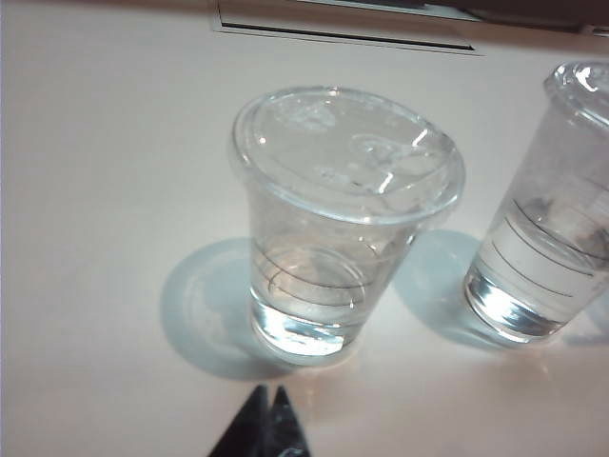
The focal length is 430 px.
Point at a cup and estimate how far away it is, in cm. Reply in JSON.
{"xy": [347, 173], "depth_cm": 16.5}
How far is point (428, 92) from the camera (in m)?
0.523
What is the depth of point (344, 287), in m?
0.185
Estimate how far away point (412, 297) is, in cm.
28.5
